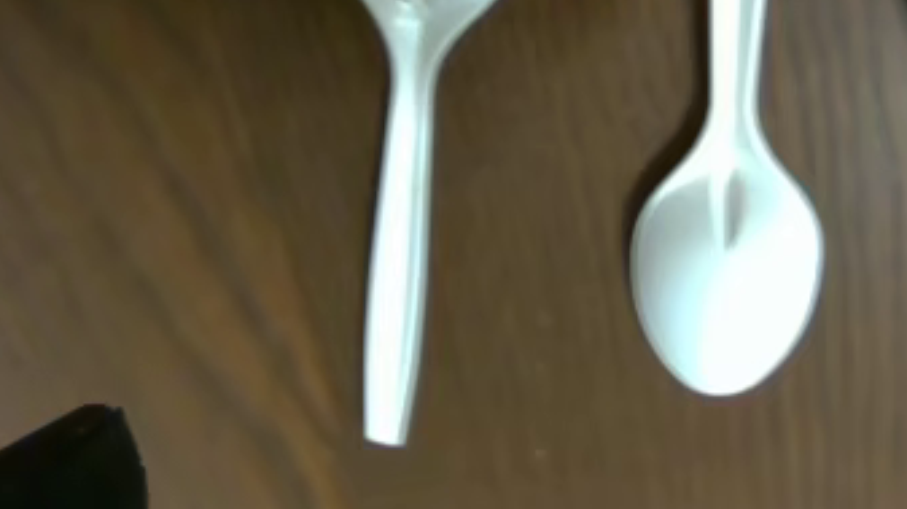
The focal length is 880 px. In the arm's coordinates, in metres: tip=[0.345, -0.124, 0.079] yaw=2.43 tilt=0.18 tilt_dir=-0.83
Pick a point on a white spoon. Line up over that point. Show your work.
White spoon: at (730, 235)
Spot straight below the gripper: (609, 151)
Gap right in the image ≈ 0.025 m
Gap up in the image ≈ -0.015 m
Image right, in the arm's axes = (cos(yaw), sin(yaw)) = (cos(2.43), sin(2.43)) = (-0.757, 0.653)
Image up, in the arm's axes = (-sin(yaw), cos(yaw)) = (-0.653, -0.757)
Move = gap right × image right + gap up × image up = 0.025 × (-0.757, 0.653) + (-0.015) × (-0.653, -0.757) = (-0.009, 0.028) m
Goal = tip + move = (0.345, -0.124) + (-0.009, 0.028) = (0.336, -0.096) m
Length of the move = √((-0.009)² + 0.028²) = 0.029 m
Lined up before the move (within 0.02 m)? 0.029 ≥ 0.02, so no
